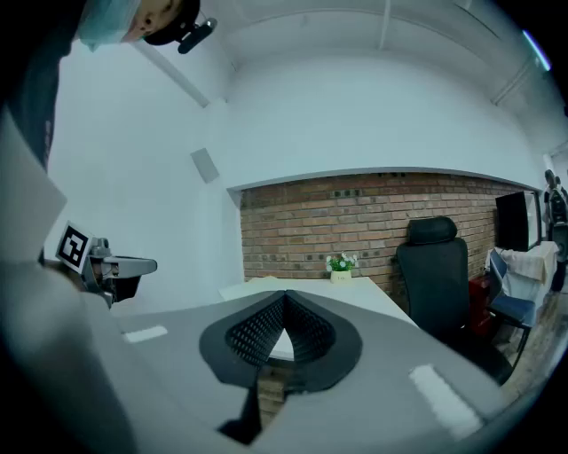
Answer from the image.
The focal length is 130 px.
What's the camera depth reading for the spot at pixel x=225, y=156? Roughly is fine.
Around 903 millimeters.

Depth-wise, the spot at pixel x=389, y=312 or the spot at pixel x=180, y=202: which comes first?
Should be the spot at pixel x=389, y=312.

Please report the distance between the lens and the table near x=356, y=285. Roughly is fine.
Estimated at 673 millimeters.

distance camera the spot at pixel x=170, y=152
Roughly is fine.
Its depth is about 590 millimeters.

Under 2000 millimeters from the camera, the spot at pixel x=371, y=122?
Yes

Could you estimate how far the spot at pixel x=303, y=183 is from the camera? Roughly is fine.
It's about 904 millimeters away.

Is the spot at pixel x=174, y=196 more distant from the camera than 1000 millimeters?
No

